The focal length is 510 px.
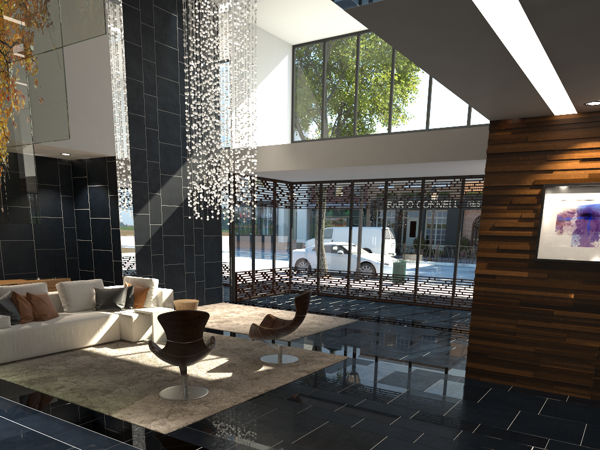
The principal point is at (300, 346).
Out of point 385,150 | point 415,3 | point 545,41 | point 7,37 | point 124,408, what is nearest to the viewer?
point 415,3

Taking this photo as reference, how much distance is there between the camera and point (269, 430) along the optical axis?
4.25 m

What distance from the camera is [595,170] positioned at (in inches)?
192

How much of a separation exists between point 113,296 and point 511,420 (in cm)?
565

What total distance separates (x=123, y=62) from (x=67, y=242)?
10.8 feet

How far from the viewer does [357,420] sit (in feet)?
14.8

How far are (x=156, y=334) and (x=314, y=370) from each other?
2.58m

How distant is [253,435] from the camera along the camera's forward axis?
4161 millimetres

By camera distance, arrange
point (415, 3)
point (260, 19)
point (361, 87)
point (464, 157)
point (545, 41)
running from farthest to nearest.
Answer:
point (361, 87), point (260, 19), point (464, 157), point (545, 41), point (415, 3)

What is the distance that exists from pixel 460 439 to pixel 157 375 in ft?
11.0

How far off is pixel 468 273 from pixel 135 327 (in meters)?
7.10

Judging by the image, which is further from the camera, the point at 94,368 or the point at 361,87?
the point at 361,87

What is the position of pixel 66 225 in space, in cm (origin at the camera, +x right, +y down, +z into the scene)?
(-433, -223, 937)

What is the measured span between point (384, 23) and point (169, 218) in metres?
7.54

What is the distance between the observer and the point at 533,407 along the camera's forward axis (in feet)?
16.3

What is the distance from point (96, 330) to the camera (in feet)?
22.9

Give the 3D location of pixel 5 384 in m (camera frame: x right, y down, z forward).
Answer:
(-3.10, 0.40, 5.32)

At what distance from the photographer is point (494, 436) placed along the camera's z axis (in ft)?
13.9

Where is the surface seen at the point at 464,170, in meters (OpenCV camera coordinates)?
(3.14, -3.36, 9.66)

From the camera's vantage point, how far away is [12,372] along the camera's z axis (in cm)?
571

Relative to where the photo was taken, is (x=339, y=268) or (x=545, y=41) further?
(x=339, y=268)

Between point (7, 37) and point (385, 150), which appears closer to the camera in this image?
point (7, 37)

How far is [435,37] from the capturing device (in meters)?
3.03
